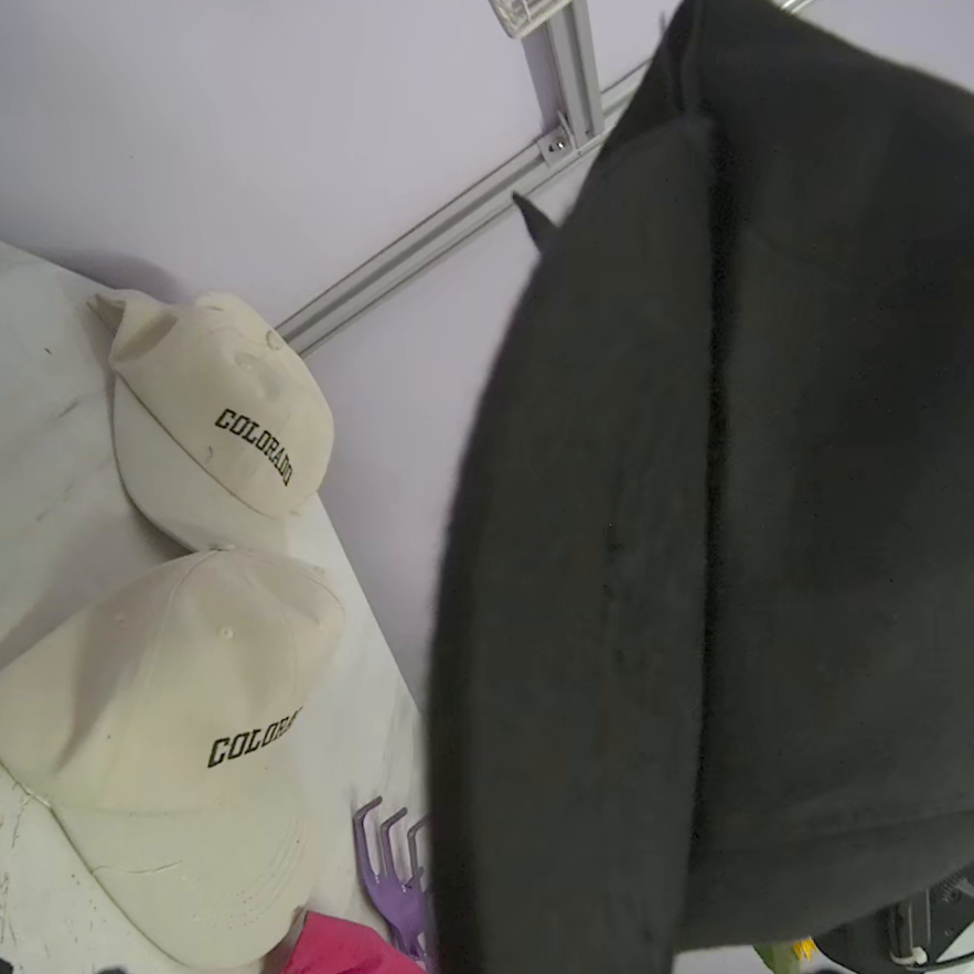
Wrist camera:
the depth at the cap at 146,708? (Unit: cm) Just the number. Answer: 35.0
Does the cap at 146,708 have a width larger than 7 cm? Answer: yes
